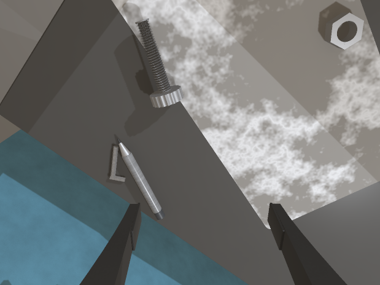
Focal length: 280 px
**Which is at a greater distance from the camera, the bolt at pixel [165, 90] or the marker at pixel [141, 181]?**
the marker

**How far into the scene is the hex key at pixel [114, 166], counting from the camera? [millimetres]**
391 millimetres

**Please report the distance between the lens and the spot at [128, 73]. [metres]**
0.341 metres

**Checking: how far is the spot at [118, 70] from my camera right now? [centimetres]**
34.1 centimetres

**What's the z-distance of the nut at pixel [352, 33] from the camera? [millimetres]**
308 millimetres

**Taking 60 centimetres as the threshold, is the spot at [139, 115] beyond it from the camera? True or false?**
false

